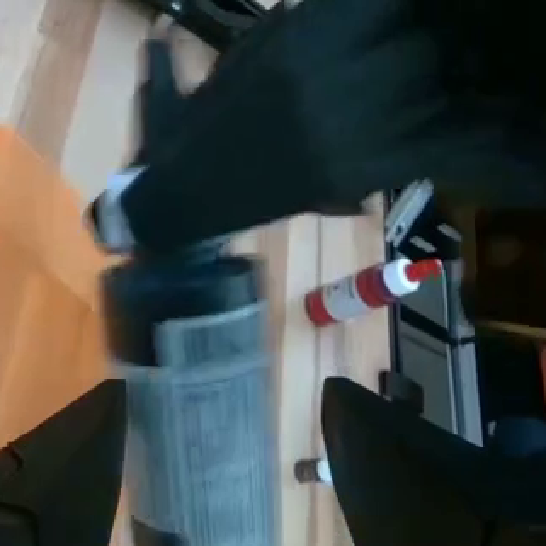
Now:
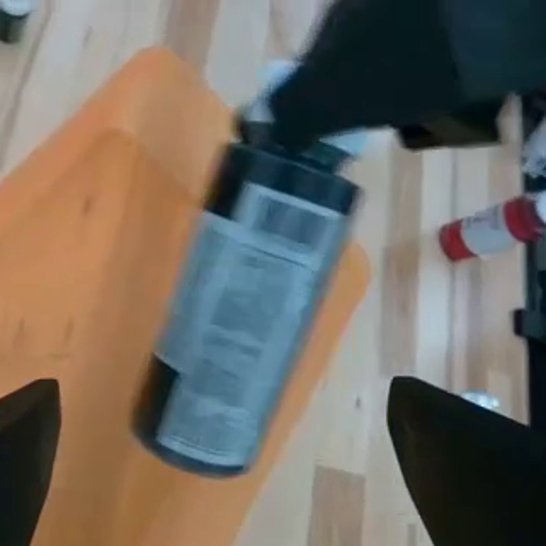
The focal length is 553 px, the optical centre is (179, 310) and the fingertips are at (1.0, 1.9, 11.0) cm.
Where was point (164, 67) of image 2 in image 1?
[4, 145]
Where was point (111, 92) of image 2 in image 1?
out of view
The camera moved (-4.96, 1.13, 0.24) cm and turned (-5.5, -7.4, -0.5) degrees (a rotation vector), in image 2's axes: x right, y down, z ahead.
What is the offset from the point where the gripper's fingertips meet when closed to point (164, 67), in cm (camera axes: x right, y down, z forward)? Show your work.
Same point in image 1: (4, 145)
Lens distortion: small
Corrected for the turn = (4, 145) rotated by (5.5, 7.4, 0.5) degrees = (77, 90)
Parallax in x = 77 - 164 = -87 px
Pixels from centre = 77 - 179 = -102 px
Depth = (focal length * move right - pixels from centre * move ahead) / parallax = (553 * (-4.96) - (-102) * 0.24) / (-87) = (-2742.88 - (-24.48)) / (-87) = -2718.4 / (-87) = 31.2 cm
Right of the camera = (x - centre x) * depth / focal length = (164 - 179) * 31.2 / 553 = -0.8 cm
Down from the camera = (y - centre y) * depth / focal length = (67 - 310) * 31.2 / 553 = -13.7 cm
Offset = (right, down, depth) - fingertips = (-0.8, -13.7, 31.2) - (1.0, 1.9, 11.0) = (-1.8, -15.6, 20.2) cm
Between the fingers? no
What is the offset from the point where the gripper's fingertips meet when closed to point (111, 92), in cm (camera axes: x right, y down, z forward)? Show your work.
Same point in image 1: out of view, so can't triangulate
Depth by eye ~ 29.3 cm
Right of the camera = (x - centre x) * depth / focal length = (111 - 179) * 29.3 / 553 = -3.6 cm
Down from the camera = (y - centre y) * depth / focal length = (92 - 310) * 29.3 / 553 = -11.6 cm
Offset = (right, down, depth) - fingertips = (-3.6, -11.6, 29.3) - (1.0, 1.9, 11.0) = (-4.6, -13.5, 18.3) cm
Between the fingers? no
